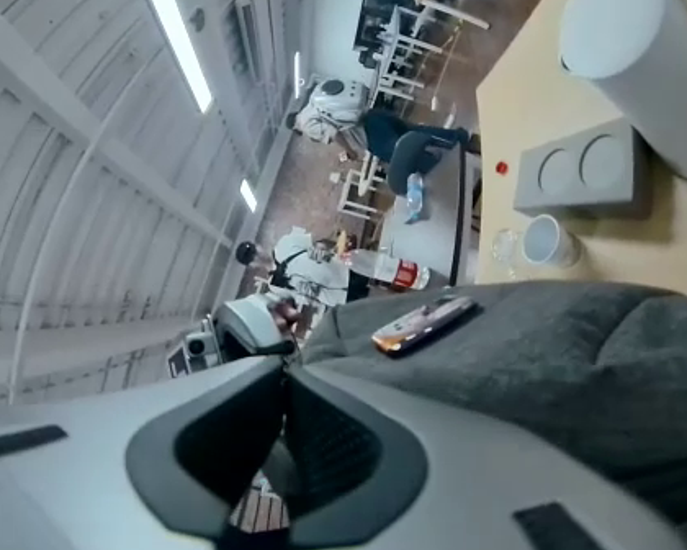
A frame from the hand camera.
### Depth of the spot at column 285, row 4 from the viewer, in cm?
248.2 cm.

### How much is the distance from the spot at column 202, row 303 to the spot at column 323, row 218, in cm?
roughly 251.2 cm

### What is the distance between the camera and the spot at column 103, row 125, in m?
The camera is 0.846 m from the spot at column 103, row 125.

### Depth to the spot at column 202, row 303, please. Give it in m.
Estimated at 3.619 m.

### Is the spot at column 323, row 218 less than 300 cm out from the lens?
nope

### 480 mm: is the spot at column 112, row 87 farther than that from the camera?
yep

